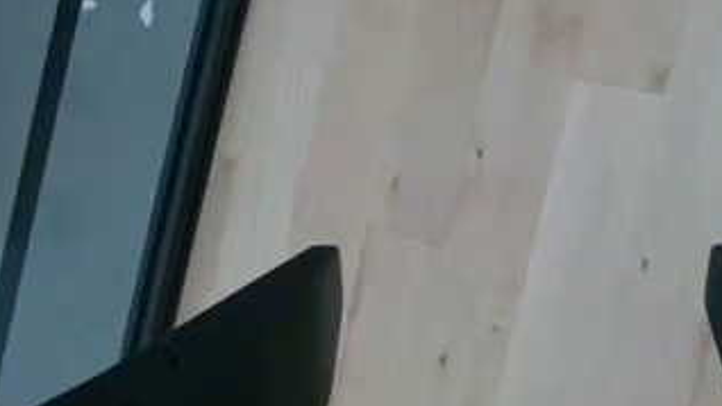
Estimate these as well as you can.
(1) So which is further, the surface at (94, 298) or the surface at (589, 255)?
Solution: The more distant is the surface at (94, 298).
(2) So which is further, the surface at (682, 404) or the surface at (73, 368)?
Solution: The more distant is the surface at (73, 368).
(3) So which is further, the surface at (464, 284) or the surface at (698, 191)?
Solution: The more distant is the surface at (464, 284).
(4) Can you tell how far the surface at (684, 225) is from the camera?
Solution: 334 mm or so.
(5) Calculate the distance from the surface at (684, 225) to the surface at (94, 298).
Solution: I get 1522 mm.
